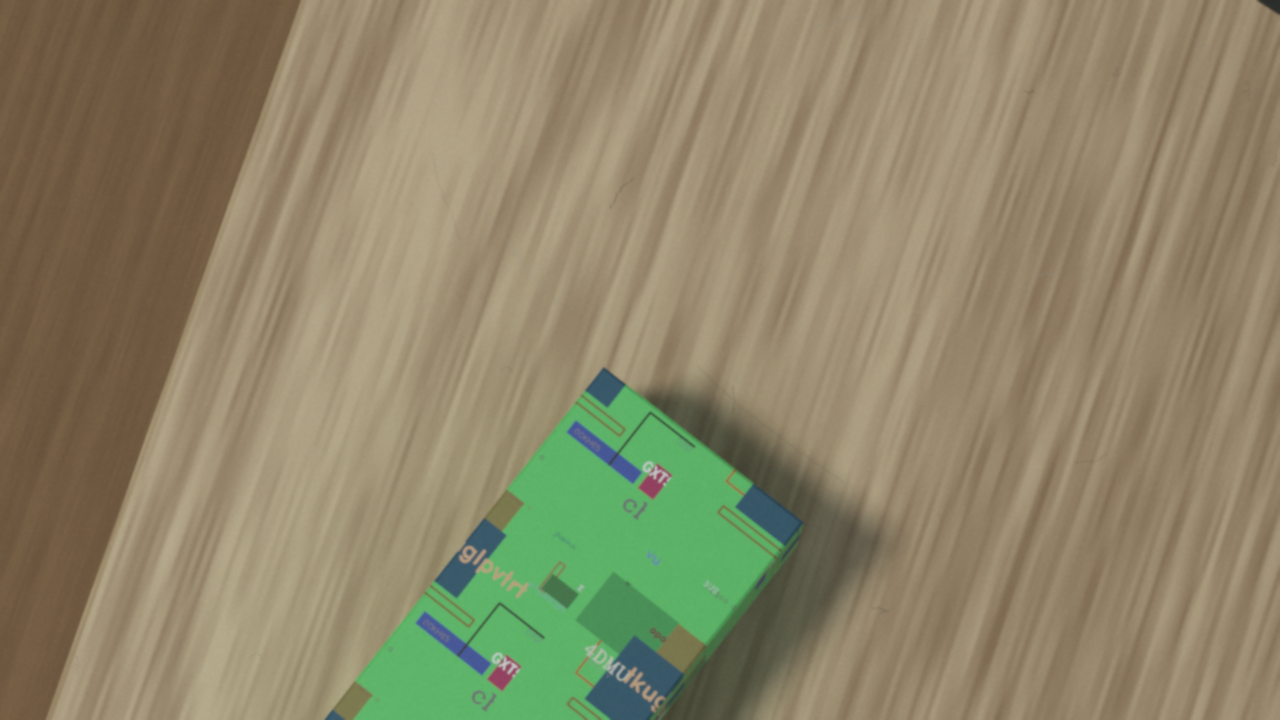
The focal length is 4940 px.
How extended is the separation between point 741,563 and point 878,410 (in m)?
0.096

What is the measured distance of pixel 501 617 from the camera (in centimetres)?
140.7

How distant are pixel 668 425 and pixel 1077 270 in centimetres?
15.2

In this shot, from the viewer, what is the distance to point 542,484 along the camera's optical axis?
4.634 ft

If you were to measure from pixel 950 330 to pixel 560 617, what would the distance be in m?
0.163

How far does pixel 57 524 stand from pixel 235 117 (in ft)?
0.644

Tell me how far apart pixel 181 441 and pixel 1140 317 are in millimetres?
291

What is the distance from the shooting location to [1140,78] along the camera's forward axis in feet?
4.914

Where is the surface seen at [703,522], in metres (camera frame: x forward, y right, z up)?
(1.411, 0.018, -0.046)

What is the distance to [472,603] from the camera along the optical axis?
1408mm

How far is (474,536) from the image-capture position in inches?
55.53

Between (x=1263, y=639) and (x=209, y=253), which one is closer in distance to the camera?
(x=1263, y=639)

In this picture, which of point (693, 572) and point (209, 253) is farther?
point (209, 253)

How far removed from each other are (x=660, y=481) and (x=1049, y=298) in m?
0.150

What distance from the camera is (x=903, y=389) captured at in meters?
1.485

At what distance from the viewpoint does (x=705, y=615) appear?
1407mm

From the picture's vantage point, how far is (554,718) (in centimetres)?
140.3

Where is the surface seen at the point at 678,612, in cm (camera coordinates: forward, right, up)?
(140.7, 1.1, -7.2)

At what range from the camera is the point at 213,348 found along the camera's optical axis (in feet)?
4.880

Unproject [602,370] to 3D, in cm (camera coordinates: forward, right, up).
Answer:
(141.7, -1.1, -0.3)
